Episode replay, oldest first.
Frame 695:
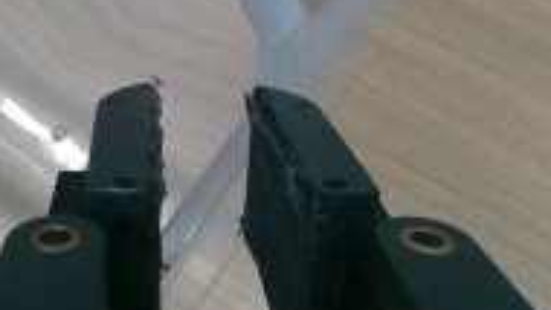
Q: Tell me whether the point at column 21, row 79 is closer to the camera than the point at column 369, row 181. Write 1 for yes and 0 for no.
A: 0
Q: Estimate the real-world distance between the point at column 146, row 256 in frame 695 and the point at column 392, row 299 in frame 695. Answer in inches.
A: 1.2 inches.
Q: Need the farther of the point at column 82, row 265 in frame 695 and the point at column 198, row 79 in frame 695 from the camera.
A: The point at column 198, row 79 in frame 695.
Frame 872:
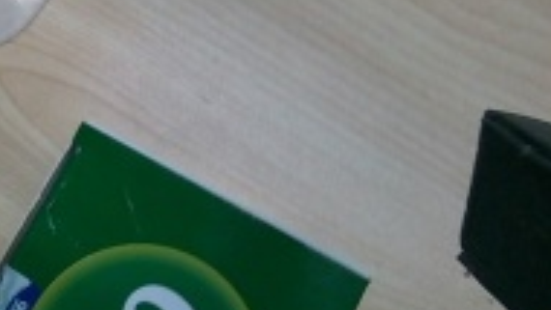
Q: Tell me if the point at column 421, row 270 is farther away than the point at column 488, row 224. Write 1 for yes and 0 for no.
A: 1
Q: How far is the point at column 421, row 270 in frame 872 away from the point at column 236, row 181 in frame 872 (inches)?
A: 2.8 inches.
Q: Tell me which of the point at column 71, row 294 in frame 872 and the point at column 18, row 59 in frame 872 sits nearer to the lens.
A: The point at column 71, row 294 in frame 872.
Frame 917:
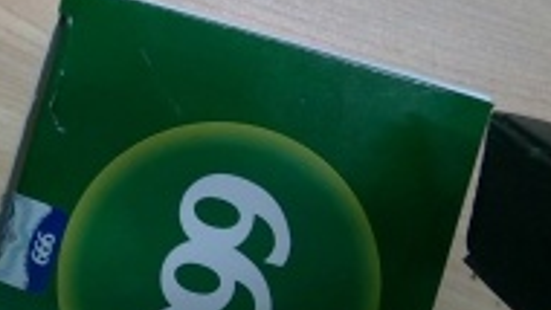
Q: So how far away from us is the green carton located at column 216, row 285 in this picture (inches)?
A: 4.3 inches.
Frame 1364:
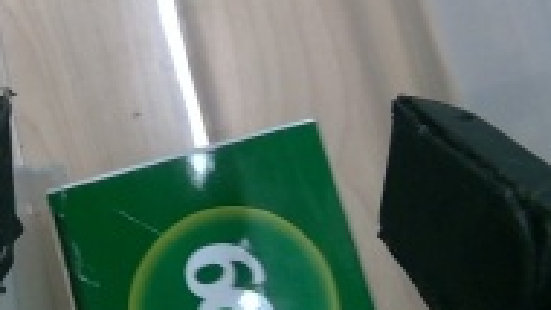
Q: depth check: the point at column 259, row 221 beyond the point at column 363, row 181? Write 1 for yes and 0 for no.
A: 0
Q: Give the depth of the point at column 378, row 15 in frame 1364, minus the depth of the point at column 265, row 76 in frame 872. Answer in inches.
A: 1.8 inches.
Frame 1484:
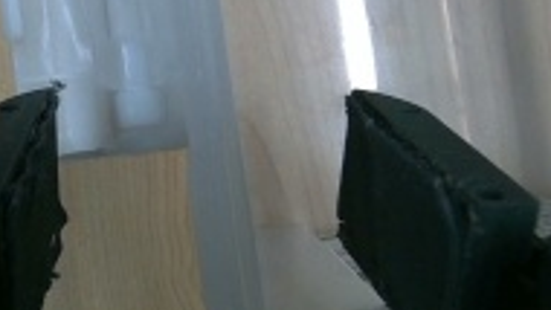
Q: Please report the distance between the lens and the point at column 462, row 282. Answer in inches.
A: 2.9 inches.
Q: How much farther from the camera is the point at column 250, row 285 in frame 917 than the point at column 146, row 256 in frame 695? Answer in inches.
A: 1.2 inches.
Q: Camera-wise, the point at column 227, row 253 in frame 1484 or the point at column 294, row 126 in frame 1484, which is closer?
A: The point at column 227, row 253 in frame 1484.
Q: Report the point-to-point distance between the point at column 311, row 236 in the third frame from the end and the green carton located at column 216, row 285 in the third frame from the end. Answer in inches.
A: 0.7 inches.
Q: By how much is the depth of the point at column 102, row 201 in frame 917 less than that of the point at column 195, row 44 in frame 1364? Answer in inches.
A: 5.8 inches.
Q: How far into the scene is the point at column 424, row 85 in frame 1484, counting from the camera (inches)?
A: 6.8 inches.
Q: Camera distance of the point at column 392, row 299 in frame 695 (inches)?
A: 2.8 inches.
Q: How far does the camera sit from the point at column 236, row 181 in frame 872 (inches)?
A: 8.8 inches.
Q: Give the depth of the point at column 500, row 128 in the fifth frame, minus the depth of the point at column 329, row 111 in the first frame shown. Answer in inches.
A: -2.2 inches.
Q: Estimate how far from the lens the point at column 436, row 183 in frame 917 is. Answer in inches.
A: 4.2 inches.
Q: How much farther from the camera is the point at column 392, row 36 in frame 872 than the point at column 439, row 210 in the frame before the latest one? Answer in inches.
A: 5.9 inches.
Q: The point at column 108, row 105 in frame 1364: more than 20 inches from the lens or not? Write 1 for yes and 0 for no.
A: 0
